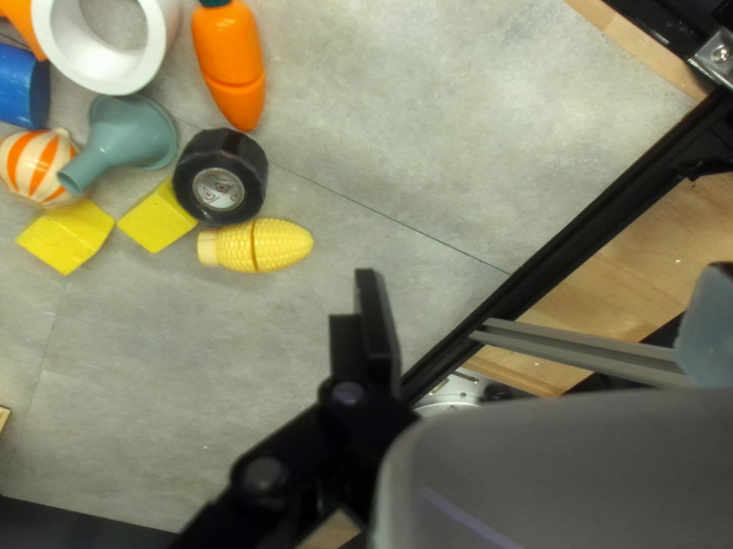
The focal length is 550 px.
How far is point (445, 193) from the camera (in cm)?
36.8
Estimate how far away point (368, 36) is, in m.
0.299
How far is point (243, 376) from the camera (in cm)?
51.5
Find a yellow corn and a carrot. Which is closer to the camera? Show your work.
Yellow corn: at (256, 245), depth ~ 36.2 cm
Carrot: at (230, 62), depth ~ 28.0 cm
Compare the depths: 28.0 < 36.2
Closer to the camera: carrot
